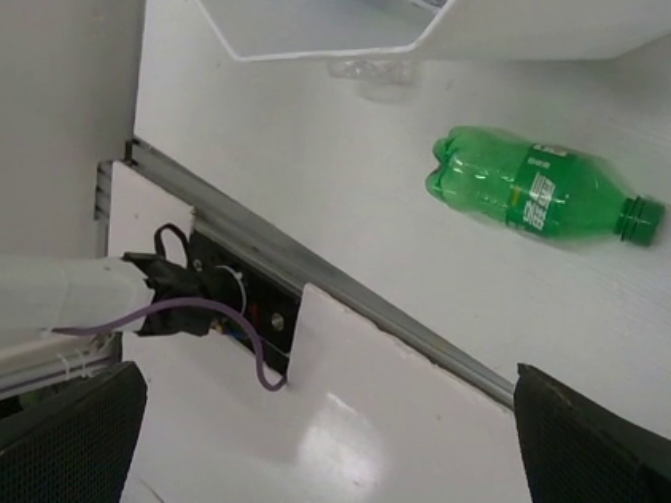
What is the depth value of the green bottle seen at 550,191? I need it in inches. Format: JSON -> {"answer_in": 16.1}
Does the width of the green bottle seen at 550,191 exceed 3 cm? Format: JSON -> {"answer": true}
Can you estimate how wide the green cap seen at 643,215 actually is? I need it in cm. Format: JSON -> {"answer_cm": 2.5}
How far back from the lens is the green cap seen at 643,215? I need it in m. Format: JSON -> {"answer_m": 0.403}
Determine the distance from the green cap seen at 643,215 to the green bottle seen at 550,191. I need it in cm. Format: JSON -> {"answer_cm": 6.1}
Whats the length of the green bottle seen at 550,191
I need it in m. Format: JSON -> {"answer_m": 0.154}
